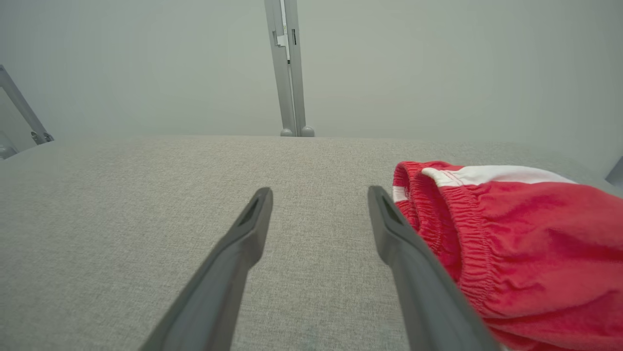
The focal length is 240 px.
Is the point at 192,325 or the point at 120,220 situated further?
the point at 120,220

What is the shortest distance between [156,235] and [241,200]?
88 millimetres

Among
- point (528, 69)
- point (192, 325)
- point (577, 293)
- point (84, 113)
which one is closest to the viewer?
point (192, 325)

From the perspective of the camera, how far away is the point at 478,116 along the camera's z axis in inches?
25.33

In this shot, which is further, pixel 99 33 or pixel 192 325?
pixel 99 33

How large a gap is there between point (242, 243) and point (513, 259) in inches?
6.16

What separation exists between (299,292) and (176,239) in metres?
0.134

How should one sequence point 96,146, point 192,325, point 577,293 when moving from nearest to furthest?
point 192,325 < point 577,293 < point 96,146

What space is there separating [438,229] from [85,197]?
402 mm

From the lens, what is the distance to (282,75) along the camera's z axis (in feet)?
2.176

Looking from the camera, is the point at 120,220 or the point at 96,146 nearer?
the point at 120,220

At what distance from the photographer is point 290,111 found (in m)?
0.724

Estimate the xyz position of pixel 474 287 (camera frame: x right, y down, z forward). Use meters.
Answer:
(0.091, 0.064, 0.131)

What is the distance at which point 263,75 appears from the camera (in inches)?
26.36

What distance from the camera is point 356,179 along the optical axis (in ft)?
0.968

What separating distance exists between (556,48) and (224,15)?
0.801m

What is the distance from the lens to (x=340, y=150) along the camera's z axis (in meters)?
0.367

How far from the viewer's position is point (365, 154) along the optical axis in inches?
13.94

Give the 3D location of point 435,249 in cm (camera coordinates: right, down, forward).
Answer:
(8.6, 5.3, 16.5)

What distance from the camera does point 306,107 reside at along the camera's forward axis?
2.353ft

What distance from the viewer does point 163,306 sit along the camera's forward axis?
0.593 ft

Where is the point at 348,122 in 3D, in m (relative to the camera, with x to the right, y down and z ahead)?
(0.110, -0.153, 0.722)

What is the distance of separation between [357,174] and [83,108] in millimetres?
1031
